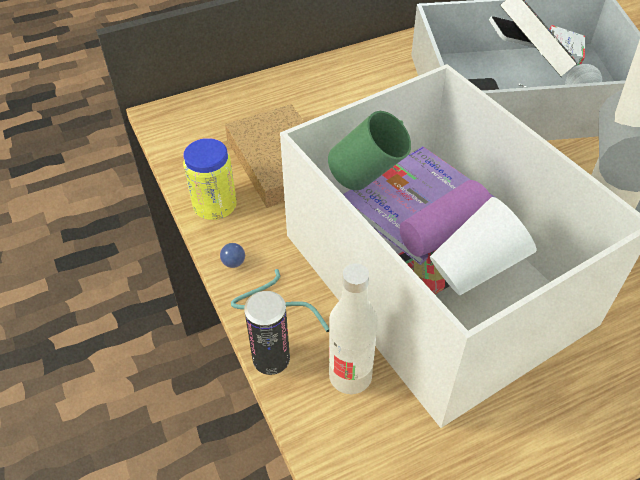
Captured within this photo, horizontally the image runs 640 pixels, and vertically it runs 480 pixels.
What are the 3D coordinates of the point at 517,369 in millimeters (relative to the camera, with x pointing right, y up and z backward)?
(266, -174, -899)

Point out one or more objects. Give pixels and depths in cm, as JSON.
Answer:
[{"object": "mug", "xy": [364, 154], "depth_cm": 88.1}]

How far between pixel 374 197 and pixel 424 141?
9.17 inches

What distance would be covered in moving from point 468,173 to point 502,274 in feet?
0.582

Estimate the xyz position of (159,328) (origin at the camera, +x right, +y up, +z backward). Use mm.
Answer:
(-474, -261, -1976)

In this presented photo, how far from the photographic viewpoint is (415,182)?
99.9 cm

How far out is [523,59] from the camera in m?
1.416

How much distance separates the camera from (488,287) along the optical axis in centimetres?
102.8

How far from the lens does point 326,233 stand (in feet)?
3.101

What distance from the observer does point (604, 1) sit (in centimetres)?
137.5

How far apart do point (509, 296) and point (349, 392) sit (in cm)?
29.5

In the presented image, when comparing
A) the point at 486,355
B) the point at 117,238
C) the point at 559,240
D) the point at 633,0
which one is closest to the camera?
the point at 486,355

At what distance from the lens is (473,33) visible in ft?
4.595

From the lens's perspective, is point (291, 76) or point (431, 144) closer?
point (431, 144)

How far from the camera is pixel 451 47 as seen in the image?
142.1cm

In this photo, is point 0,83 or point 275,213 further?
point 0,83

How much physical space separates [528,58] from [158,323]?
125.5cm

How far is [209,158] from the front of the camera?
3.430 feet
